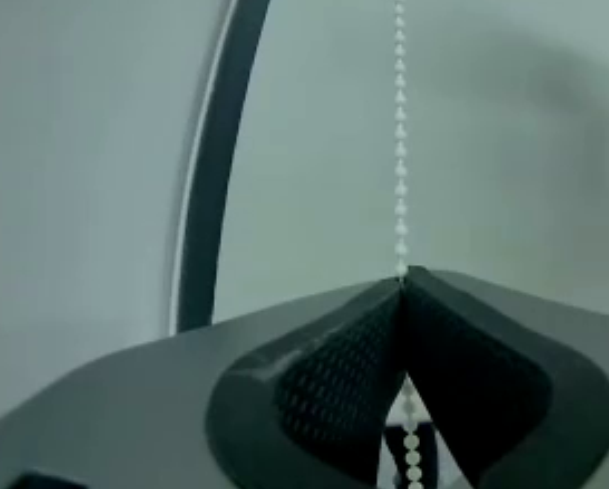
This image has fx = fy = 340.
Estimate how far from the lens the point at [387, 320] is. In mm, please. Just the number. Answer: 103
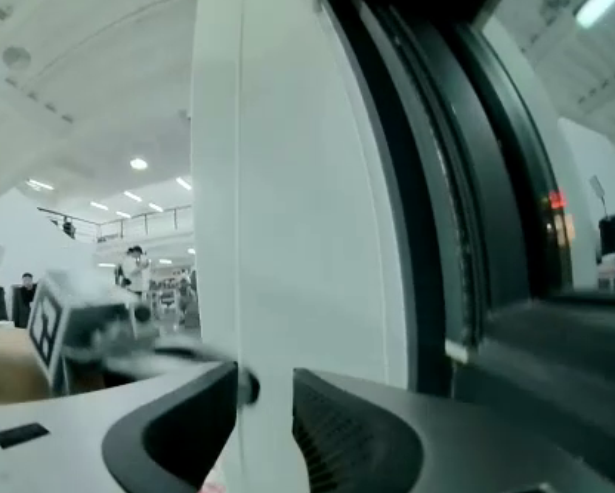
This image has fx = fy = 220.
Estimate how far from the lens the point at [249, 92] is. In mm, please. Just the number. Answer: 276
